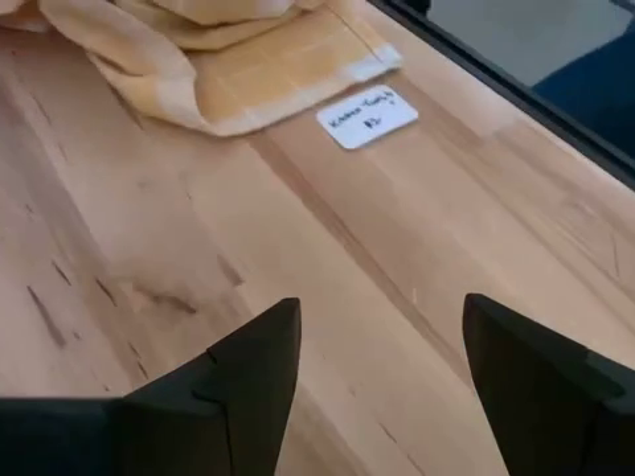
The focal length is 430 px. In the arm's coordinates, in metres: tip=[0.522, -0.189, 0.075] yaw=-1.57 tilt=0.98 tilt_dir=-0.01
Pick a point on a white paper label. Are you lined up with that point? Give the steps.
White paper label: at (365, 115)
Going straight down, the gripper lands at: (374, 398)
Offset right in the picture ≈ 0.001 m
Offset up in the picture ≈ 0.157 m
Picture right, in the arm's axes = (cos(yaw), sin(yaw)) = (cos(-1.57), sin(-1.57)) = (0.001, -1.000)
Picture up, in the arm's axes = (-sin(yaw), cos(yaw)) = (1.000, 0.001)
Move = offset right * picture right + offset up * picture up = 0.001 * (0.001, -1.000) + 0.157 * (1.000, 0.001) = (0.157, -0.001) m
Target = tip + move = (0.522, -0.189) + (0.157, -0.001) = (0.679, -0.190) m
Length of the move = sqrt(0.157^2 + (-0.001)^2) = 0.157 m
Lined up (within 0.02 m)? 0.157 >= 0.02, so no
